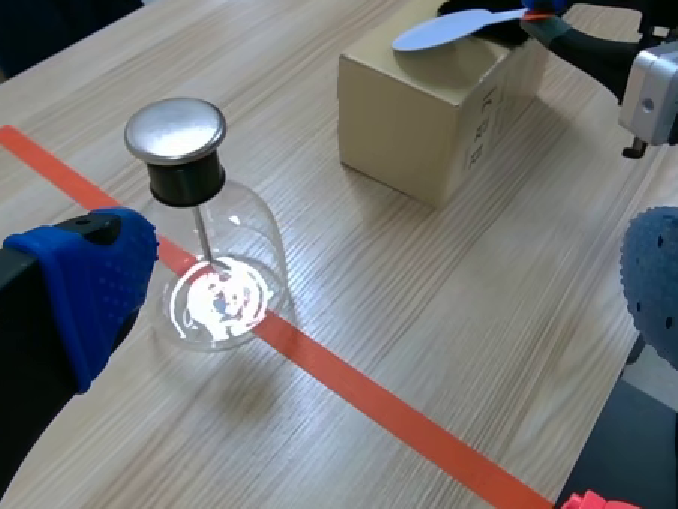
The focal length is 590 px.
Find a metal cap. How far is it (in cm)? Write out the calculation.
Location: (170, 132)
Edge pixels: (126, 132), (225, 132)
Size in pixels = 225 - 126 = 99 px
Real size: about 4.8 cm
Depth = focal length * real size / size in pixels = 590 * 4.8 / 99 = 28.6 cm
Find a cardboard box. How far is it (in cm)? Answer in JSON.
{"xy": [423, 114], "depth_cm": 39.9}
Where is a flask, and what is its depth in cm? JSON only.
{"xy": [234, 280], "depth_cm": 34.1}
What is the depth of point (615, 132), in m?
0.508
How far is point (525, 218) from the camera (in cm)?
44.7
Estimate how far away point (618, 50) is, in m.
0.323
